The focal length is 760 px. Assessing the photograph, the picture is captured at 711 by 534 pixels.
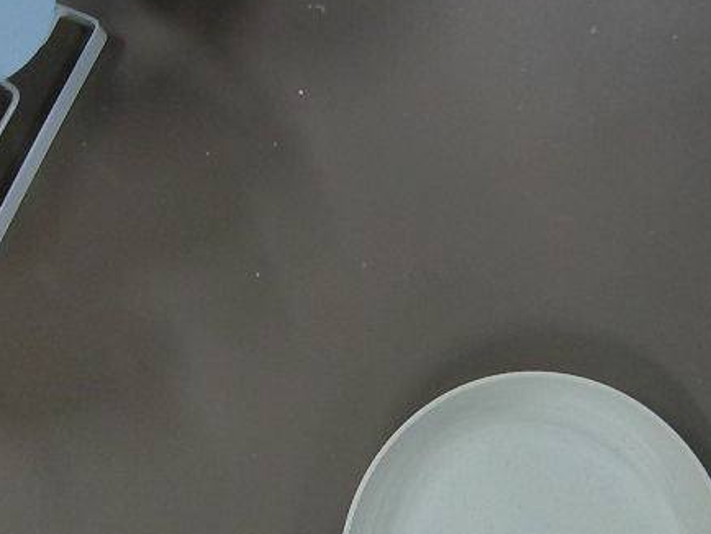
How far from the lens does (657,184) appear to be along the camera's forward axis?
430mm

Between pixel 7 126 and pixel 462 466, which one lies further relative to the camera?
pixel 7 126

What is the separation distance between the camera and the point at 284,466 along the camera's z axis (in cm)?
41.3

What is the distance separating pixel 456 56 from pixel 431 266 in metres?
0.129

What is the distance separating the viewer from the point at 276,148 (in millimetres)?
446

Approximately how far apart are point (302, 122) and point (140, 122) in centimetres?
9.4

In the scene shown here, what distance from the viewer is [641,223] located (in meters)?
0.427

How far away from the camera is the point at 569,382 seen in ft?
1.290

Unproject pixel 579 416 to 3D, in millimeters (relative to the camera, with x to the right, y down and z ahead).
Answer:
(120, 80, 402)

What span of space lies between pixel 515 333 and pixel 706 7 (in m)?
0.236

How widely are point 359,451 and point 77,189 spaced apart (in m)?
0.217

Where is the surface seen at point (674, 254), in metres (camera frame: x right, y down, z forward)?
(0.182, -0.007, 0.422)

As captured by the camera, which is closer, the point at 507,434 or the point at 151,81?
the point at 507,434

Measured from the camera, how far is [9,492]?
0.416 meters

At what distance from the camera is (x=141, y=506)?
0.412 metres

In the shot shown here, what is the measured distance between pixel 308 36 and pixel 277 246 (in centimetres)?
13.0

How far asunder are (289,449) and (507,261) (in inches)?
6.22

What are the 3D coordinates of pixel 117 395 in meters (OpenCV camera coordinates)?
(-0.127, 0.069, 0.423)

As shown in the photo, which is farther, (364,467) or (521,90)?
(521,90)

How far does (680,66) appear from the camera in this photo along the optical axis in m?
0.443

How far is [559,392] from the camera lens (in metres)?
0.398
